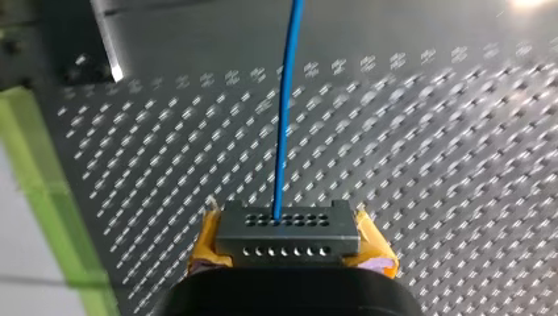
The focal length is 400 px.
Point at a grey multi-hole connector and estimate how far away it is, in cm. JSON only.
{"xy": [307, 240], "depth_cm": 11.1}
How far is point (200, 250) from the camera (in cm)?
11.6
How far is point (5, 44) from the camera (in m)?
0.31
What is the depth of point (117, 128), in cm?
33.1
